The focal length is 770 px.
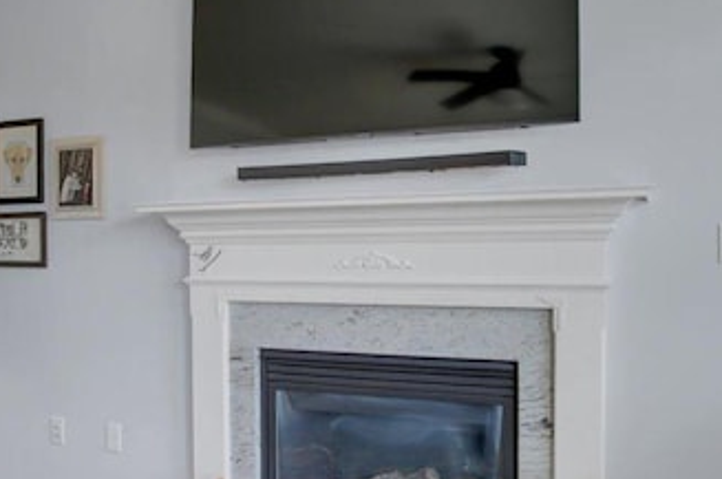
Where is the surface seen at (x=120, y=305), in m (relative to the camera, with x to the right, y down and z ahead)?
(-0.96, 0.27, 3.12)

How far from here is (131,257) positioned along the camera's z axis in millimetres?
3095

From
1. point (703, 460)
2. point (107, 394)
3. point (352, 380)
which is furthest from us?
point (107, 394)

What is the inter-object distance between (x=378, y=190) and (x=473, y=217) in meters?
0.39

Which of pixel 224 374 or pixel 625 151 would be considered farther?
pixel 224 374

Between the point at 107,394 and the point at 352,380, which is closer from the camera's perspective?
the point at 352,380

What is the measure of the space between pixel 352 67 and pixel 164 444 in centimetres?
161

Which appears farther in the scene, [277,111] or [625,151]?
[277,111]

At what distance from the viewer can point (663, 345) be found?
2.26m

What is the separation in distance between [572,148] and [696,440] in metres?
0.95

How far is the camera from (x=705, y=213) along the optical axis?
2.21 meters

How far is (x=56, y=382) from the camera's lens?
327cm

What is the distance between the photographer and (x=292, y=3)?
2.76 m

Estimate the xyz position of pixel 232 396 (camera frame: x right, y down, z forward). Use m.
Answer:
(-0.47, 0.58, 2.86)

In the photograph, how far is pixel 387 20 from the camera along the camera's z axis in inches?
102

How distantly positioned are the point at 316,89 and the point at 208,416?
1.26 m

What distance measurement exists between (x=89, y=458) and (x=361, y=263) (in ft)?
4.91

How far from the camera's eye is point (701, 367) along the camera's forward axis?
87.1 inches

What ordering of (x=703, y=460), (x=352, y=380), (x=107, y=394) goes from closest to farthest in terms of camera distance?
(x=703, y=460) < (x=352, y=380) < (x=107, y=394)

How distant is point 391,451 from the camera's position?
107 inches

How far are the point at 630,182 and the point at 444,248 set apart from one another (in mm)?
608

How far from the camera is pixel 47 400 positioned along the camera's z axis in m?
3.29

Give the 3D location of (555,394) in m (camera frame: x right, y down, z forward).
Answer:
(0.61, 0.48, 2.36)
